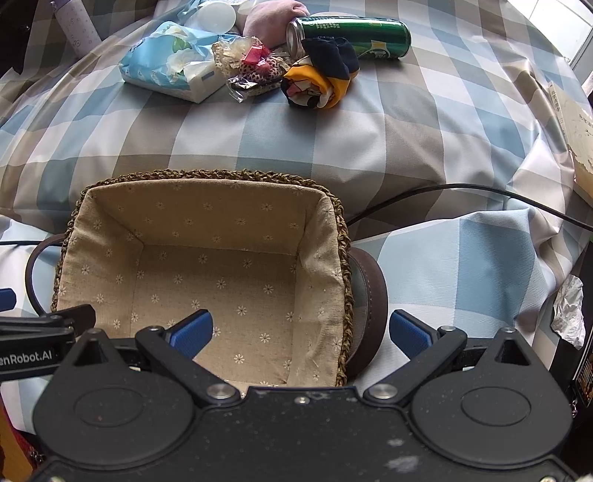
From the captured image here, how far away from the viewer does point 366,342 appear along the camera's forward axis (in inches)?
5.73

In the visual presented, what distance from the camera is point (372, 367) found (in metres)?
0.15

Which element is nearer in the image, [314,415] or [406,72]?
[314,415]

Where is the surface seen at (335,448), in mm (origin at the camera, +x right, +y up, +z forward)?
(7, -40, 44)

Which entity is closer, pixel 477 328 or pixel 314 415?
pixel 314 415

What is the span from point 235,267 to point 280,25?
270mm

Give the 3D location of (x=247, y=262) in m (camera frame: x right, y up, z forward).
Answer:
(-0.052, -0.016, 0.263)

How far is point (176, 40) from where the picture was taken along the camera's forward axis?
19.3 centimetres

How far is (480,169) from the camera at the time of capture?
8.81 inches

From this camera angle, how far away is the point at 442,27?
343 mm

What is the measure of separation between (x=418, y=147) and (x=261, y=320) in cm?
21.3

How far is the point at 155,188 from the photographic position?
0.20 meters

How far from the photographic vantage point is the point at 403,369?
70 millimetres

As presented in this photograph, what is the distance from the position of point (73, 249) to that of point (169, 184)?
10.8 cm

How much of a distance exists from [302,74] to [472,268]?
0.19 m

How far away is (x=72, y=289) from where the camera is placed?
175 mm

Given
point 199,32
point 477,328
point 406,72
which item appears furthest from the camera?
point 406,72

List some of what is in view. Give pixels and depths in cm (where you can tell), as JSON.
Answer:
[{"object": "blue tissue pack", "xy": [163, 63], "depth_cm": 20.0}, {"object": "woven basket", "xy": [208, 174], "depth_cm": 19.6}, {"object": "patterned bottle", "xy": [75, 25]}, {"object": "green can", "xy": [353, 36], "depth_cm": 23.2}, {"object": "black cable", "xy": [463, 186]}]
